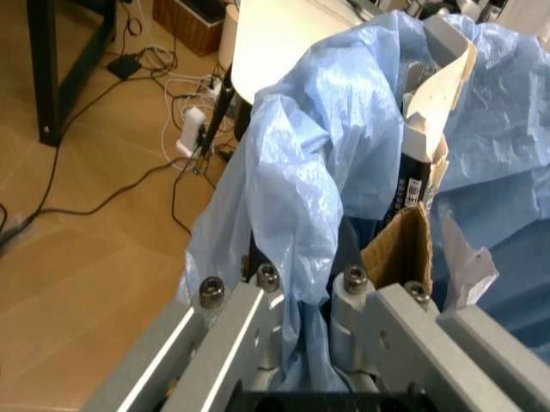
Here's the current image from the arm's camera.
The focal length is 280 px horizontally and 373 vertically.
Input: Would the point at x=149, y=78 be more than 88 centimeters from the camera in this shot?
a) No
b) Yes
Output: b
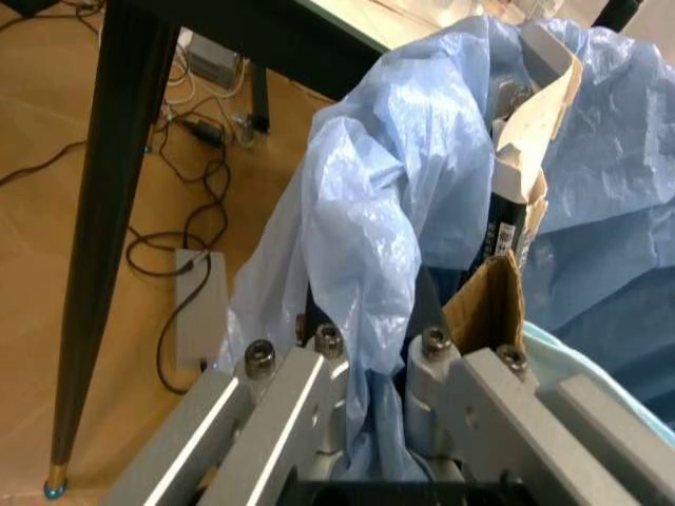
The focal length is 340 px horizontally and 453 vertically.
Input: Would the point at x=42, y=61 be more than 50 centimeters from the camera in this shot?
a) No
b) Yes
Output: b
